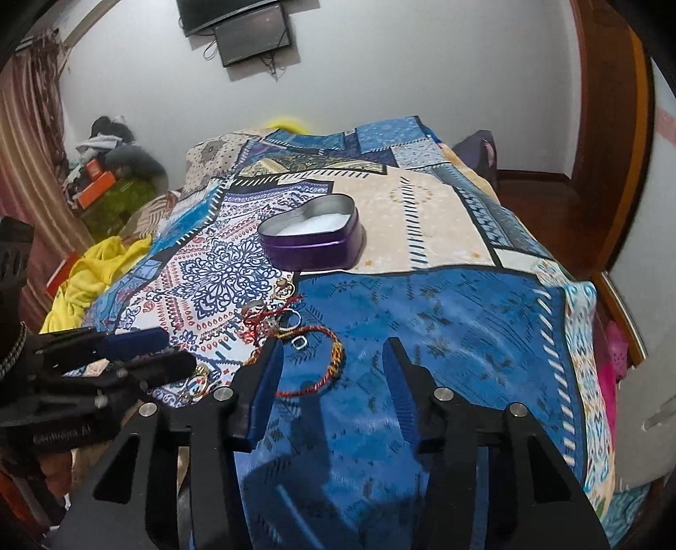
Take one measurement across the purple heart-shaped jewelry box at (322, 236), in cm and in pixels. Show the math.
Physical span ≈ 8.8 cm
Endpoints: (266, 254), (360, 224)
Apparent span = √((360 - 266)² + (254 - 224)²) = 99 px
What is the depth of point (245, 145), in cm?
61.7
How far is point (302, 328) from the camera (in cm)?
17.7
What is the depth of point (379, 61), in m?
1.00
